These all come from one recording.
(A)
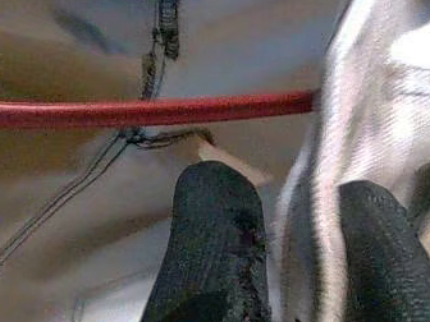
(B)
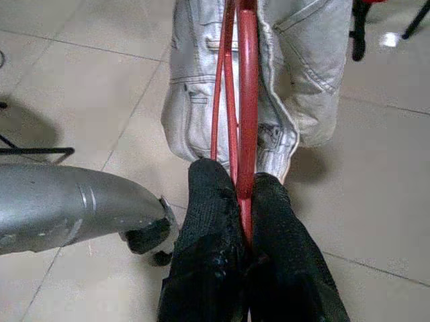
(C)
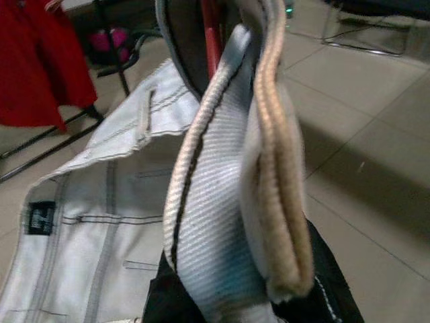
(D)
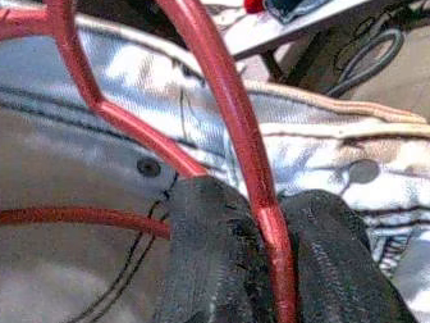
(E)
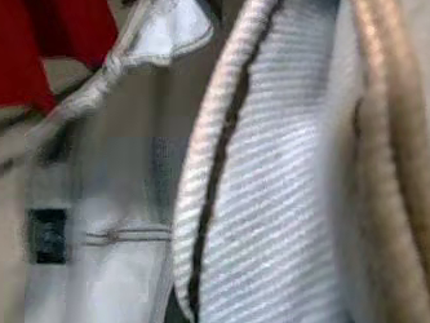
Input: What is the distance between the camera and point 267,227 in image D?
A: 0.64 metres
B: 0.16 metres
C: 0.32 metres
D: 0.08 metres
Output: D: 0.08 metres
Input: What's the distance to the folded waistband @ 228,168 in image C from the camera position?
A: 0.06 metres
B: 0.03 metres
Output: A: 0.06 metres
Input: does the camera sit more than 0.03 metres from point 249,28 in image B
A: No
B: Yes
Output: B: Yes
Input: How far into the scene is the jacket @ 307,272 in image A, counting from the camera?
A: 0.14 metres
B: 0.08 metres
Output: B: 0.08 metres
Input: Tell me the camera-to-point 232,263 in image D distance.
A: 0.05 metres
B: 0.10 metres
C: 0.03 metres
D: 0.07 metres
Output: D: 0.07 metres
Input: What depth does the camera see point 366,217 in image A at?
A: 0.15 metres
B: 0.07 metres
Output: B: 0.07 metres
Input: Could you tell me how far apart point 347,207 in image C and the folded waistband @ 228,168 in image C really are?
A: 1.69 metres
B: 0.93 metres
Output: B: 0.93 metres
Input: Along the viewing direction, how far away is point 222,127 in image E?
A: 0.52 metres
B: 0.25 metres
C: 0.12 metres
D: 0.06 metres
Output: D: 0.06 metres
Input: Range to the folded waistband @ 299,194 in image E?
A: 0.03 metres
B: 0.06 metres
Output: B: 0.06 metres
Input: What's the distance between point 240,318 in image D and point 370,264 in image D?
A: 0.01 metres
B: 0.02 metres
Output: B: 0.02 metres
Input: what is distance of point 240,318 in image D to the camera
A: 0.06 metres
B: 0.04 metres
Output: A: 0.06 metres
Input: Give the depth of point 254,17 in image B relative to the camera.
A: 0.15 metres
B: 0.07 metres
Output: B: 0.07 metres
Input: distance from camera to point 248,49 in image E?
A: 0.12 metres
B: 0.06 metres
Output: B: 0.06 metres
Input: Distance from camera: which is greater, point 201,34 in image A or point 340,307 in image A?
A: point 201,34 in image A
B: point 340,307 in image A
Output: A: point 201,34 in image A
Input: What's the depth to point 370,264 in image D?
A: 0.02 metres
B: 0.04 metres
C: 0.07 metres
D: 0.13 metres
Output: C: 0.07 metres
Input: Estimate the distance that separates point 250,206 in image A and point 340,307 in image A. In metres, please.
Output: 0.02 metres.
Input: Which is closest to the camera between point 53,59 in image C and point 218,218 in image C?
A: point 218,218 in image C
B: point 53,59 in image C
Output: A: point 218,218 in image C
